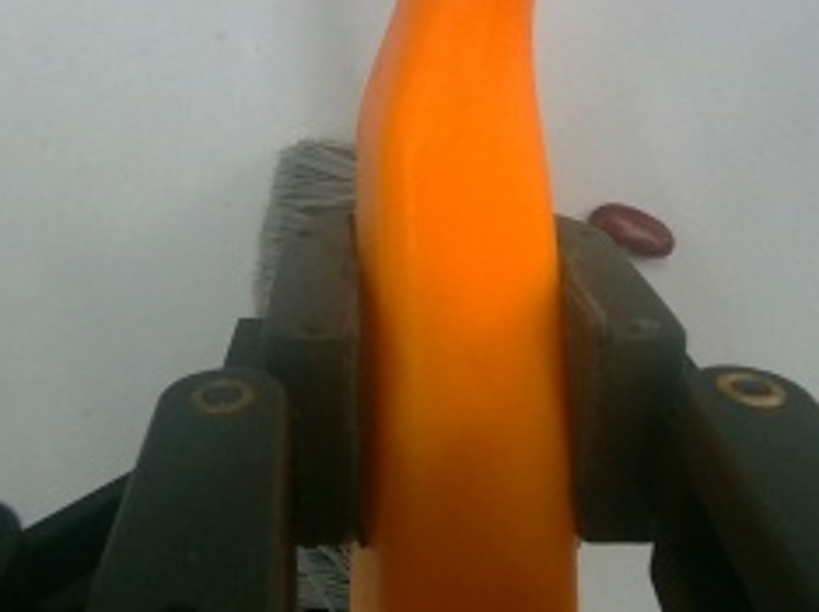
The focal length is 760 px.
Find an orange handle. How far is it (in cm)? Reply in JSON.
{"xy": [463, 564], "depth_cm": 8.0}
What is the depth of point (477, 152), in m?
0.09
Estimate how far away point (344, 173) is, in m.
0.15
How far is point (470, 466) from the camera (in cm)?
8.1
